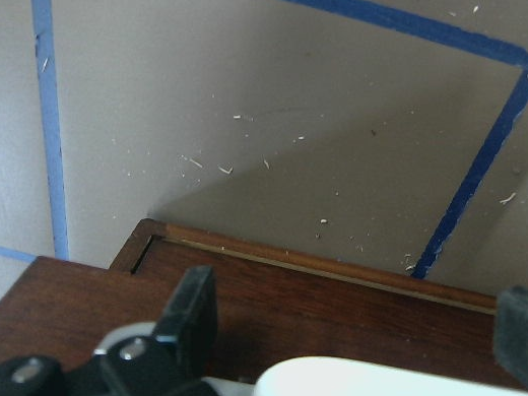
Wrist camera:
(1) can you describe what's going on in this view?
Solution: the camera looks down at a grey-beige surface marked with strips of blue tape and littered with small pale scraps. a dark brown wooden piece with a raised edge runs across the lower part. black gripper parts and a blurry white shape show up close at the bottom.
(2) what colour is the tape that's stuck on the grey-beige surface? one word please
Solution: blue
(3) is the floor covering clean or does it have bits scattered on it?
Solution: it has small pale bits and shavings scattered on it.
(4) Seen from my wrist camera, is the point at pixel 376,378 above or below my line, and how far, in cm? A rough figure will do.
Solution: 5 cm down relative to the gripper axis.
